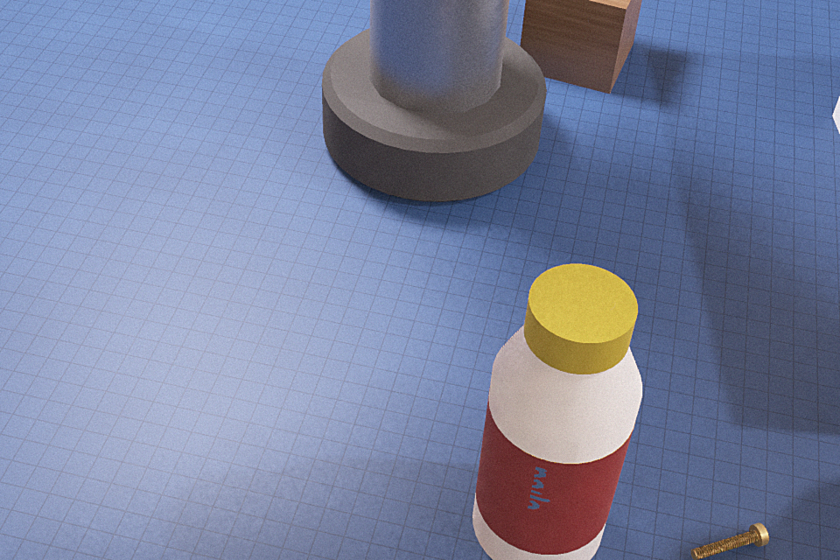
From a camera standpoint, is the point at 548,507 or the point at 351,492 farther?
the point at 351,492

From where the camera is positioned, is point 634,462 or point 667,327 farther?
point 667,327

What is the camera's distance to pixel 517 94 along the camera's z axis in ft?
1.649

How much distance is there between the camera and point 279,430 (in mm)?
412

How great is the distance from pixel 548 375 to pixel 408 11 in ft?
0.654

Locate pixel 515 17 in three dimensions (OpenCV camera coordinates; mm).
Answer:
(51, -140, 610)

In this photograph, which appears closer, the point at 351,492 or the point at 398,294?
the point at 351,492

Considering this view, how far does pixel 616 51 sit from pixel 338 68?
13.7 centimetres

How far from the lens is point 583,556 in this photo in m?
0.372

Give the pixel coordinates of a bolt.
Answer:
(730, 543)

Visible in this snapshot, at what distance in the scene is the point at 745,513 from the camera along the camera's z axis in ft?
1.297

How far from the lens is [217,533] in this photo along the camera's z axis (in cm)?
38.1

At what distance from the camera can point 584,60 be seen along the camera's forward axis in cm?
55.7

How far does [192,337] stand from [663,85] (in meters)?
0.275

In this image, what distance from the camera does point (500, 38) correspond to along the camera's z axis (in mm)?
482

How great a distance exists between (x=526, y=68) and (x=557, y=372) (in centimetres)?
23.7

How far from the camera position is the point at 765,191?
517mm

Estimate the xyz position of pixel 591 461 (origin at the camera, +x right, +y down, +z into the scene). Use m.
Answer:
(0.050, 0.052, 0.329)
